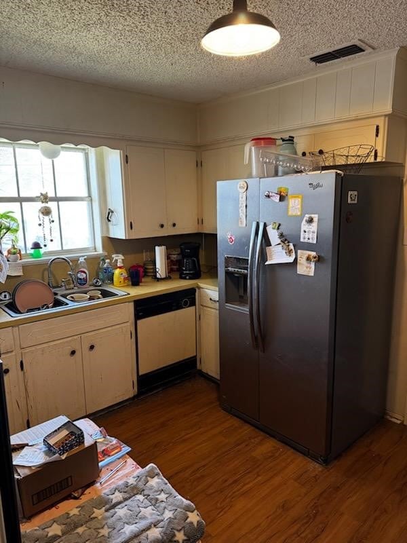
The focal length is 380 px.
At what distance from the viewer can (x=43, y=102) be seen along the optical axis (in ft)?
8.77

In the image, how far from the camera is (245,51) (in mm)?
1413

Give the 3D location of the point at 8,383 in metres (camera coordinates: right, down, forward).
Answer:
(-1.21, 0.69, 2.35)

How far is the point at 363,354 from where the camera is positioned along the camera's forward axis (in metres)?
2.46

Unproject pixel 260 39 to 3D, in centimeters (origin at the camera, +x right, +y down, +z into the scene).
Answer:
(20, -83, 137)

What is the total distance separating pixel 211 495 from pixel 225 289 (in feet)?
4.21

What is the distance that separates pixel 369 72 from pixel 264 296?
1547 millimetres

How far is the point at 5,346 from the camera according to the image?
2332 mm

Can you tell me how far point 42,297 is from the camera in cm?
283

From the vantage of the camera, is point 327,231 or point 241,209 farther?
point 241,209

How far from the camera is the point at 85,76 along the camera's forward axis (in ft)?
8.85

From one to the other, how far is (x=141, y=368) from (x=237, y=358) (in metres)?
0.85

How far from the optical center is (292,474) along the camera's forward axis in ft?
7.43

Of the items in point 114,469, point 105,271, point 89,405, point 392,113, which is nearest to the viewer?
point 114,469

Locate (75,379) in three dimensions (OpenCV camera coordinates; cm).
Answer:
(-90, 76, 269)

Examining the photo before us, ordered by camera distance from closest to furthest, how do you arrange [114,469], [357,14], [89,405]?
[114,469] < [357,14] < [89,405]

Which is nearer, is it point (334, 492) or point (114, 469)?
point (114, 469)

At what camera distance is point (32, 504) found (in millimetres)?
1264

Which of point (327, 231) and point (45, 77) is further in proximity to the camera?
point (45, 77)

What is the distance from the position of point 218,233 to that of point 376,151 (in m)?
1.14

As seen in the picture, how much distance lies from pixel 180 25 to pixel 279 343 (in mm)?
1864

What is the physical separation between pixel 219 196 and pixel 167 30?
1.04 metres

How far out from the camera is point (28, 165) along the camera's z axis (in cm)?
295
